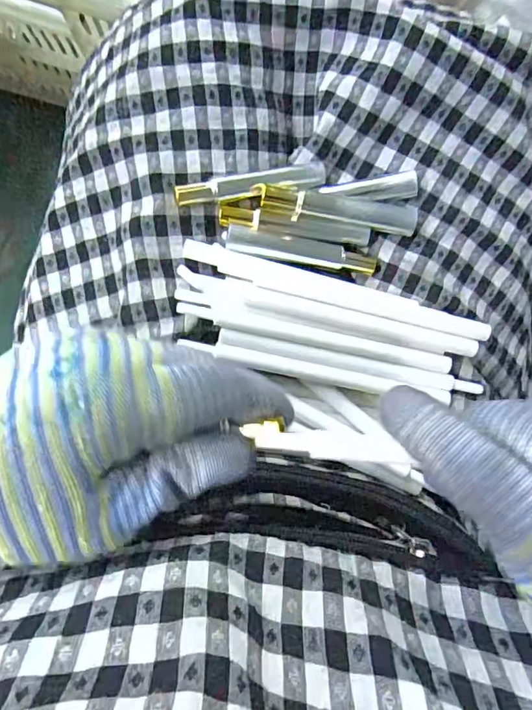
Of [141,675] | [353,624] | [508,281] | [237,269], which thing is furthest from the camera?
[508,281]

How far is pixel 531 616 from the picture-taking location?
0.600 ft

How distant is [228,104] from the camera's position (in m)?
0.272

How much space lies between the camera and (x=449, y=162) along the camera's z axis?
28.1 centimetres

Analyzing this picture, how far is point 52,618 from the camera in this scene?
149 millimetres

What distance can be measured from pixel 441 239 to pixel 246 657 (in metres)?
0.237

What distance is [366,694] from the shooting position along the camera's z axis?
14.7 cm

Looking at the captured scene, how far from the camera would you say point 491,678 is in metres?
0.161

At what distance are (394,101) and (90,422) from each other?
23.7 cm

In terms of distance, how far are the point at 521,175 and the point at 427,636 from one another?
9.88 inches

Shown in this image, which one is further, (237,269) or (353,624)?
(237,269)

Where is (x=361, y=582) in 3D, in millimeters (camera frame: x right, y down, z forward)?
(35, 85, 180)

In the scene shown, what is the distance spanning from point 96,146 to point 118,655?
251 millimetres

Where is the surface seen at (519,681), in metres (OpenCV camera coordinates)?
(0.084, 0.109, 0.162)

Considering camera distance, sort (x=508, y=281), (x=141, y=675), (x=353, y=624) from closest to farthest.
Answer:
(x=141, y=675) < (x=353, y=624) < (x=508, y=281)

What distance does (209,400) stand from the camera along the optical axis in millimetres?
166

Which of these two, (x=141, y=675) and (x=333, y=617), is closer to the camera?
(x=141, y=675)

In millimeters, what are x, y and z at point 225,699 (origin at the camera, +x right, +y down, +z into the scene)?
(-11, 90, 127)

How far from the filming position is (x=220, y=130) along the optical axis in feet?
0.895

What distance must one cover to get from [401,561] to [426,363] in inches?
4.67

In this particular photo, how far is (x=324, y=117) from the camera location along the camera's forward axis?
10.73 inches

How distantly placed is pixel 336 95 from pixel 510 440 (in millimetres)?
209

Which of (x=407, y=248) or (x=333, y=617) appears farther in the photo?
(x=407, y=248)
